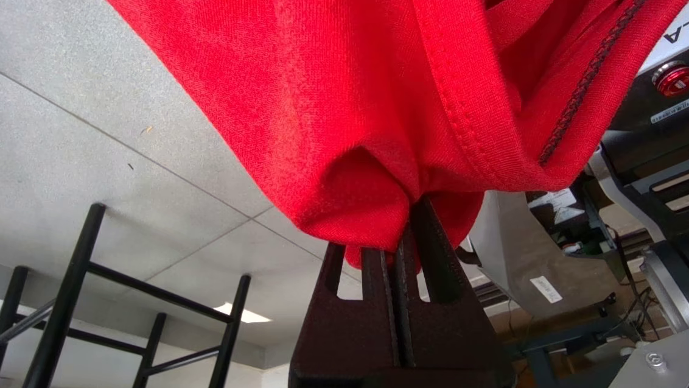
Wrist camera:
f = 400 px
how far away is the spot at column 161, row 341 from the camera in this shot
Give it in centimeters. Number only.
122.8

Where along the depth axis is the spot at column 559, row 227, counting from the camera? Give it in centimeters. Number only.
52.9

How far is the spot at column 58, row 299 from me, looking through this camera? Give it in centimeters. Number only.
69.2

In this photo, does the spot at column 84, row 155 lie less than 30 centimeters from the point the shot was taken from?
no

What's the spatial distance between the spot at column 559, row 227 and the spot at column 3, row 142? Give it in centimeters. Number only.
89.5

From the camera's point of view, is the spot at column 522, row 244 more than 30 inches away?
no

